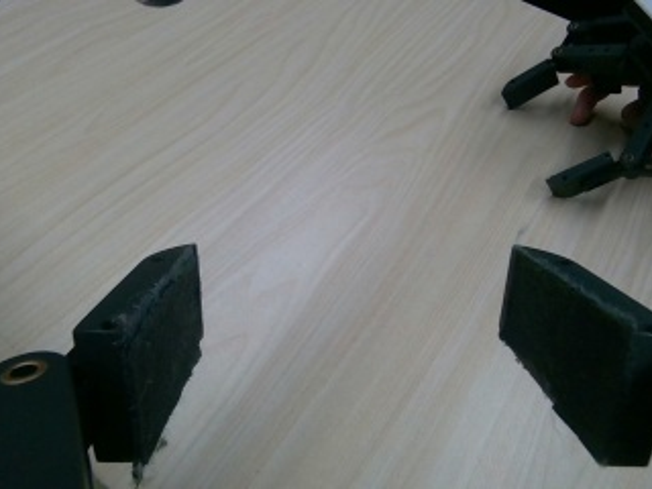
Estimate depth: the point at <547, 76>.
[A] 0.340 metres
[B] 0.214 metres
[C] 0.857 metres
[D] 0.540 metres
[A] 0.340 metres
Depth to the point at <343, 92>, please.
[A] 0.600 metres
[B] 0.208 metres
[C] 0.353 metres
[C] 0.353 metres
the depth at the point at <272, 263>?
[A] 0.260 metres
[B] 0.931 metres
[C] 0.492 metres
[A] 0.260 metres
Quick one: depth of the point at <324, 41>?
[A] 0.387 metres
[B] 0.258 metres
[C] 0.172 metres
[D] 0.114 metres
[A] 0.387 metres
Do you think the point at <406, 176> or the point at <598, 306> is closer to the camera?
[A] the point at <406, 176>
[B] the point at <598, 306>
[B] the point at <598, 306>
